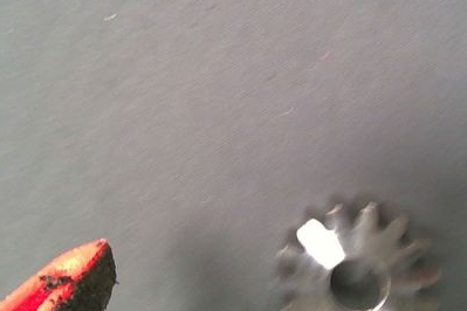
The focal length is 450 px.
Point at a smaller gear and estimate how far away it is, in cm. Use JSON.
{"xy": [354, 280], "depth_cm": 12.8}
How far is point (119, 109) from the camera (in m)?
0.138
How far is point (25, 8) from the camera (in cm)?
13.7
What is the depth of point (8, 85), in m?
0.138
